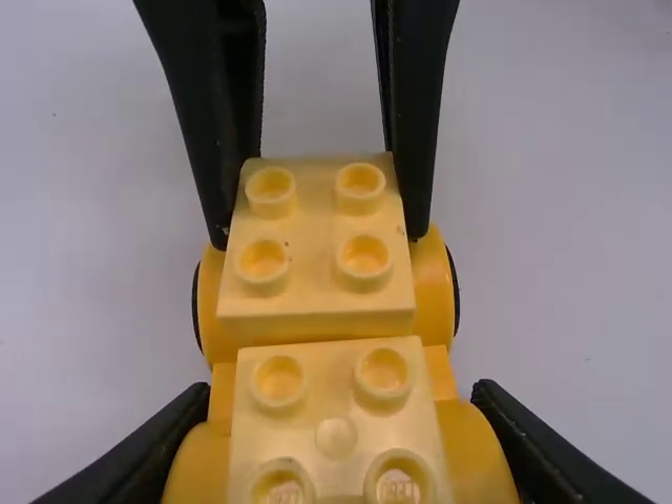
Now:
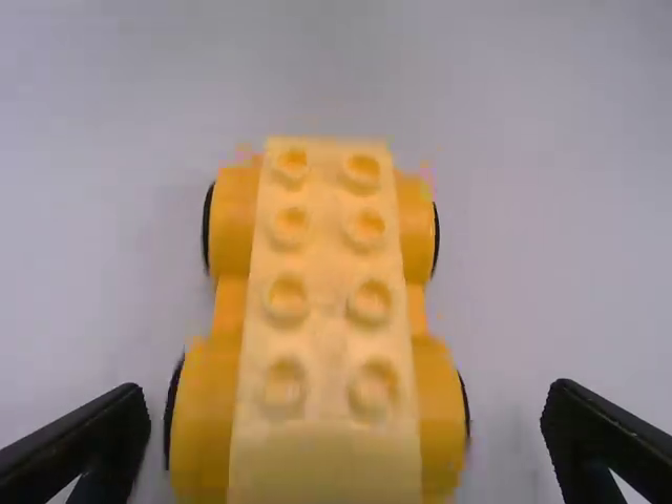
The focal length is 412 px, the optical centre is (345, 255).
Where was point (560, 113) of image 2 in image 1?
[548, 129]
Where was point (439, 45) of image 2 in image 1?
hidden
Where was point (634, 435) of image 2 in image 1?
on the gripper
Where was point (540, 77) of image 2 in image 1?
[520, 96]
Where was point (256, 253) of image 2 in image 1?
moved
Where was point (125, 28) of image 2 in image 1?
[96, 121]
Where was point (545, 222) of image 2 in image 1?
[555, 246]
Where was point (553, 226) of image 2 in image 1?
[565, 249]
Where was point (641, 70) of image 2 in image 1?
[624, 73]
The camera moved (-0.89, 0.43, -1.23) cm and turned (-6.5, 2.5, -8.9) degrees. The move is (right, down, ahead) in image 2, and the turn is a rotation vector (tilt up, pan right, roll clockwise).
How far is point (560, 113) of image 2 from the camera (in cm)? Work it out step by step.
Match in image 1: (548, 129)
Lens distortion: small
Corrected for the turn = (548, 129) rotated by (6.5, -2.5, 8.9) degrees = (554, 112)
Disparity in x = 554 − 560 = -6 px, too small to triangulate
Depth by eye ≈ 18.1 cm
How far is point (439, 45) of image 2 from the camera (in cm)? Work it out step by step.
Match in image 1: hidden, so can't triangulate
Depth by eye ≈ 19.6 cm
